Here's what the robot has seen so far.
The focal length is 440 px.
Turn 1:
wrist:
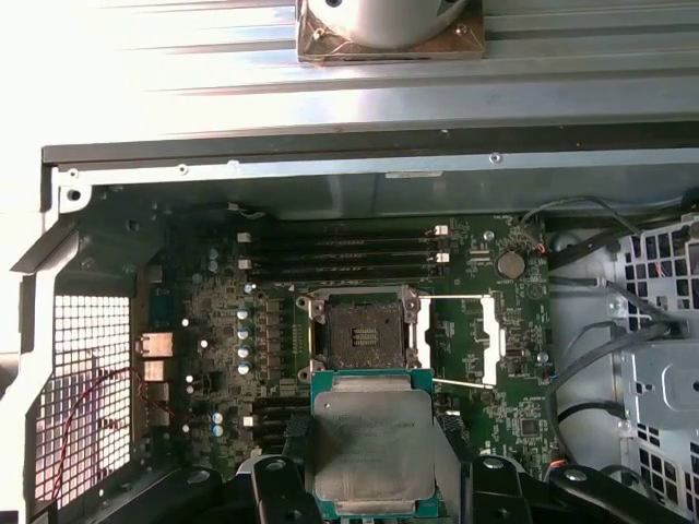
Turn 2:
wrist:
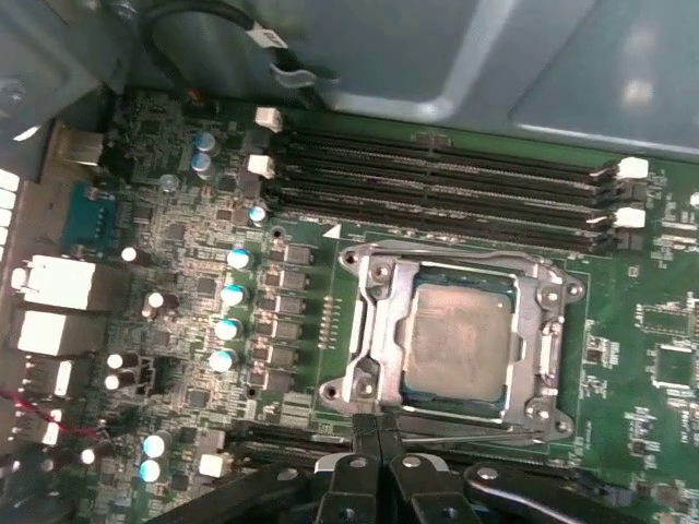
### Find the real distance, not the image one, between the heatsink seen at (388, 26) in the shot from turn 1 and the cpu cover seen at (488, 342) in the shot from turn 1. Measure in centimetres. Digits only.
26.1

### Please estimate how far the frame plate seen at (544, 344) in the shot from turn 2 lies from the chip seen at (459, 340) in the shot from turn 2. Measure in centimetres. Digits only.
3.5

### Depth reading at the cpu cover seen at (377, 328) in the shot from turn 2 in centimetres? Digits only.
17.3

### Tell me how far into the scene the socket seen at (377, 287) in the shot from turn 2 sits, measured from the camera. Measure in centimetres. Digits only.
17.8

